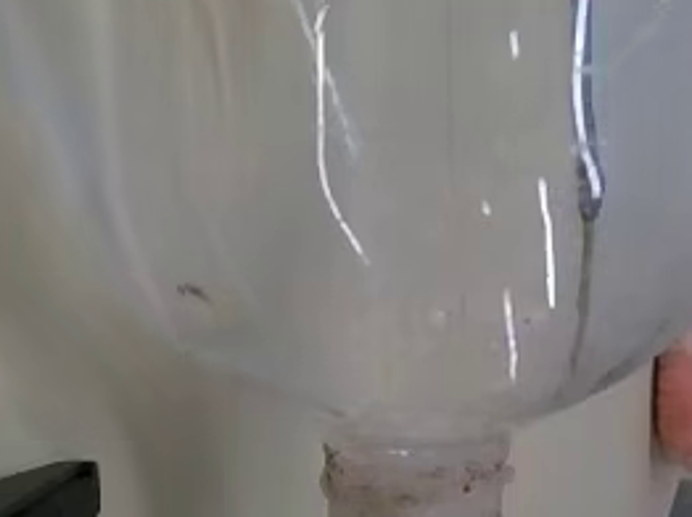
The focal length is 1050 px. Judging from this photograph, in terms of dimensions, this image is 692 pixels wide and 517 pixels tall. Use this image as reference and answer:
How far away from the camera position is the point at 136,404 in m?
0.11

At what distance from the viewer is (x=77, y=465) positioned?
0.292ft

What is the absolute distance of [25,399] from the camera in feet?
0.32

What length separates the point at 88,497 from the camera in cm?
8.9
